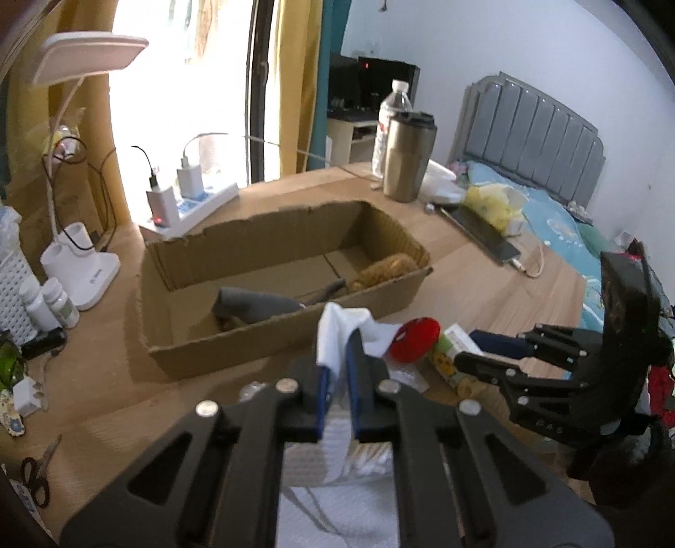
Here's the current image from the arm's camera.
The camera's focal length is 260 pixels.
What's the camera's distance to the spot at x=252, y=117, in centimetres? 104.0 cm
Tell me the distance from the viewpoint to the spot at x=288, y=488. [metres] 0.131 m
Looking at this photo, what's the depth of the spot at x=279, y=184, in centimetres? 48.4 cm
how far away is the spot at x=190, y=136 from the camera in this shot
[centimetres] 132.7 cm
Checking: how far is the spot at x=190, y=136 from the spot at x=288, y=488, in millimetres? 1835 mm
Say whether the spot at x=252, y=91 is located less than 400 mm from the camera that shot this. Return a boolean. False
